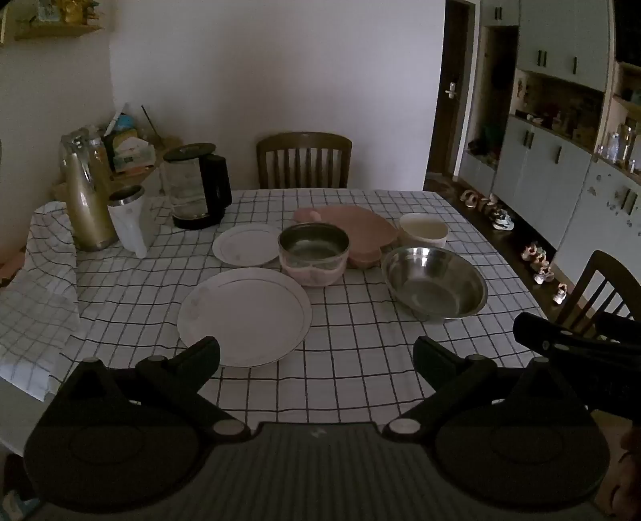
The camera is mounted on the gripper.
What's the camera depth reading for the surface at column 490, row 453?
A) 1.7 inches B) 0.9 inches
A) 1.7 inches
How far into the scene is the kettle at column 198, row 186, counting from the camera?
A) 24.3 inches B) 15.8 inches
A) 24.3 inches
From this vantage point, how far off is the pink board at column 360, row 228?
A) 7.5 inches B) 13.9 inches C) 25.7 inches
C) 25.7 inches
